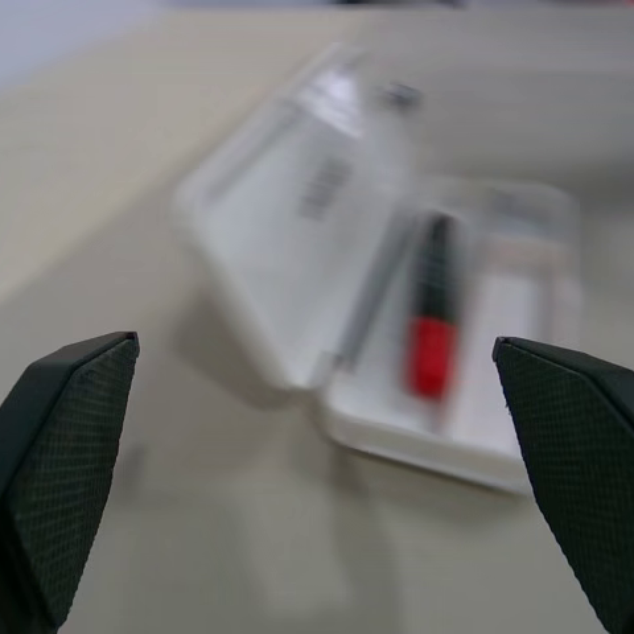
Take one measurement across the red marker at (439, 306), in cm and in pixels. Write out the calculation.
Physical size ≈ 1.7 cm
Opposite edges: (413, 305), (454, 308)
Apparent size = √((454 − 413)² + (308 − 305)²) = 41 px
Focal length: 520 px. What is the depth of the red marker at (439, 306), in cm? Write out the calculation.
Distance from the camera = focal length × physical size / apparent size = 520 × 1.7 / 41 = 21.6 cm
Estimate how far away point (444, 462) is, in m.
0.173
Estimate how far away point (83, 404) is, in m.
0.075
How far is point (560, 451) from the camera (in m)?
0.079
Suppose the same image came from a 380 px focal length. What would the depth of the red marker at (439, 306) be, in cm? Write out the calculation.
Distance from the camera = focal length × physical size / apparent size = 380 × 1.7 / 41 = 15.8 cm
